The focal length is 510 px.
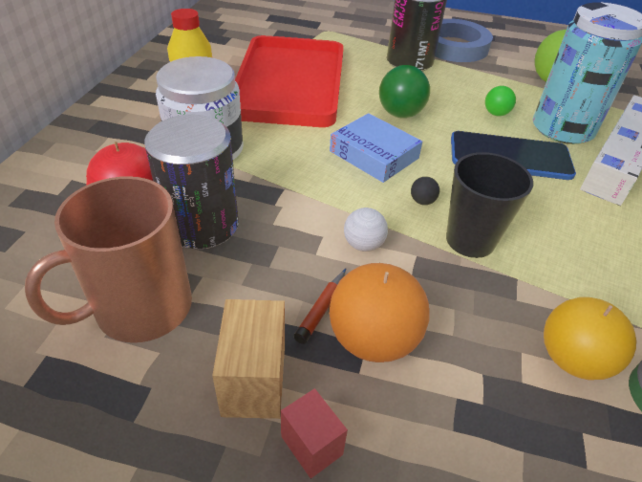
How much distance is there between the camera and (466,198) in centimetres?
45.9

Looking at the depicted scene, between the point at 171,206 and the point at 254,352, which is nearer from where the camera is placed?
the point at 254,352

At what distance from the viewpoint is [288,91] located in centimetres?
72.0

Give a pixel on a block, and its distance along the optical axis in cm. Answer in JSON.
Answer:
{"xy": [250, 359], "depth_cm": 34.9}

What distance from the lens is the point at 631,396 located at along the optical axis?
0.408 metres

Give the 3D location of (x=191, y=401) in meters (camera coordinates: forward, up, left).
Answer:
(0.388, -0.122, 0.098)

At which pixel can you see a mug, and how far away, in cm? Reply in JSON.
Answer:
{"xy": [122, 276], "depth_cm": 36.6}

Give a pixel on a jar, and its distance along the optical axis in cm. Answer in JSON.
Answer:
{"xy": [588, 71], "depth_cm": 59.1}

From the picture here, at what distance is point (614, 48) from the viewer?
22.31 inches

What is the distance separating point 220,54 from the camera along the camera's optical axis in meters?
0.797

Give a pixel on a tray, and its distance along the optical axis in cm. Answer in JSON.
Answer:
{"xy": [290, 81], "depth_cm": 74.0}

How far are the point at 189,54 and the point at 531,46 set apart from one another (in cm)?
59.3

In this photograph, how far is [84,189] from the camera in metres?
0.391

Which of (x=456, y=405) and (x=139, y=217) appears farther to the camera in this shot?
(x=139, y=217)

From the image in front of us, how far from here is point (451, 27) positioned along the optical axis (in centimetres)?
87.2

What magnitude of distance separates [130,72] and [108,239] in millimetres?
409

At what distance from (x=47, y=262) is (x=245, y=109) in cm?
36.1

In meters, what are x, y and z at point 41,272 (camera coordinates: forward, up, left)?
(0.356, -0.022, 0.196)

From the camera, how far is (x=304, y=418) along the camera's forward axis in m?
0.341

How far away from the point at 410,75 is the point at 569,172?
224 millimetres
